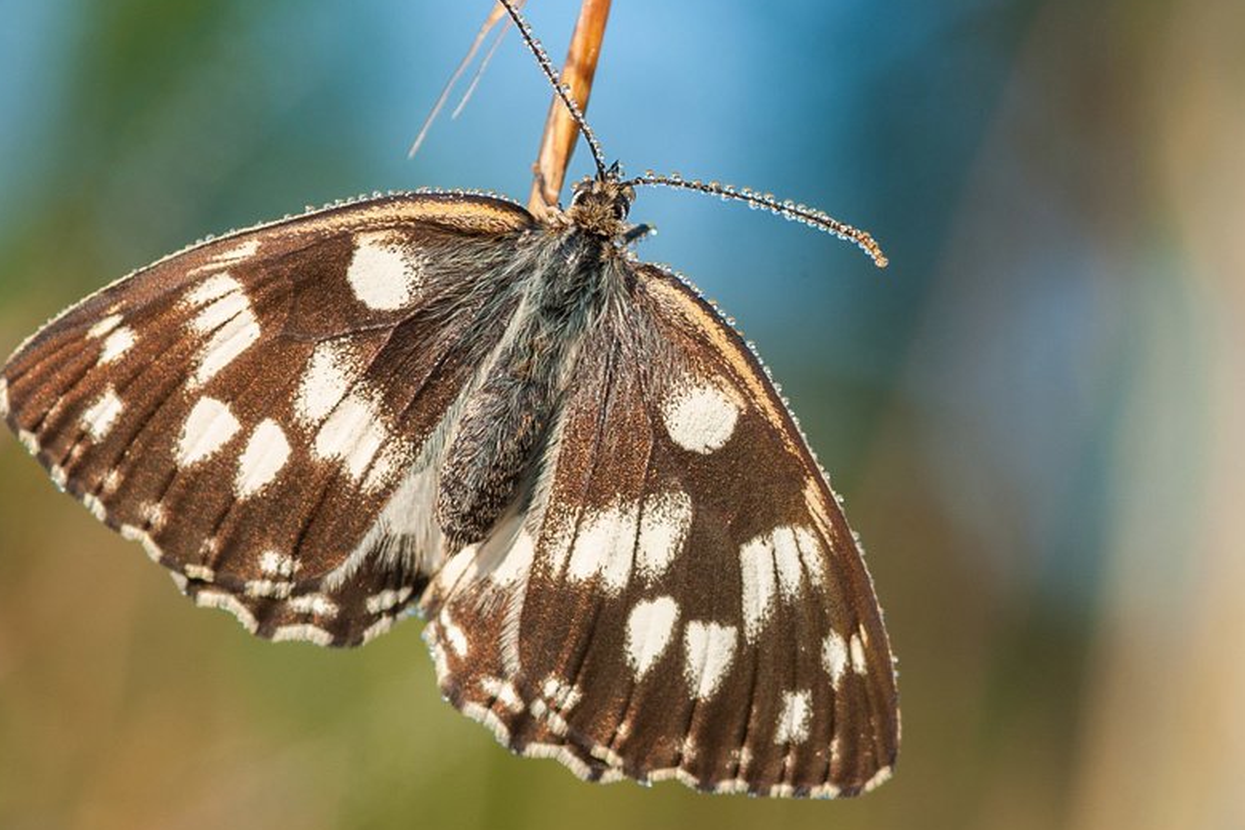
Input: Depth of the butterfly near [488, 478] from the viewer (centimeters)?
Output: That's 10.1 cm.
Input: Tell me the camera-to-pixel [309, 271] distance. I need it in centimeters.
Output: Approximately 10.8 cm.
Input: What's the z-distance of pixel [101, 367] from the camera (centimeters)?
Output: 10.1 cm or so.
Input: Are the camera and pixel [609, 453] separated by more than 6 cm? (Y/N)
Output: Y
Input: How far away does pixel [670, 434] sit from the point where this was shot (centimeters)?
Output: Somewhere near 10.8 cm.
